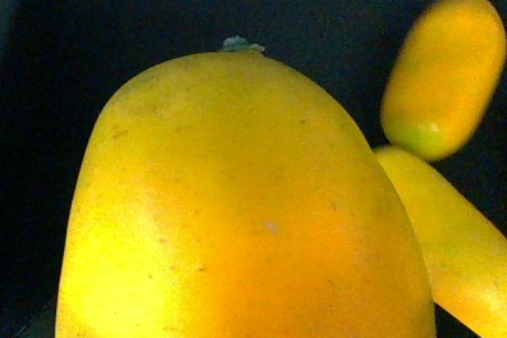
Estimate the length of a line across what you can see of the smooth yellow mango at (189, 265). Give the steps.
True size ≈ 5.4 cm
Edge pixels: (63, 265), (424, 265)
Apparent size = 424 − 63 = 361 px
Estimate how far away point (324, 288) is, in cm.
6.5
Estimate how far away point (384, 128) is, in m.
0.27
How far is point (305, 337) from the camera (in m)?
0.06
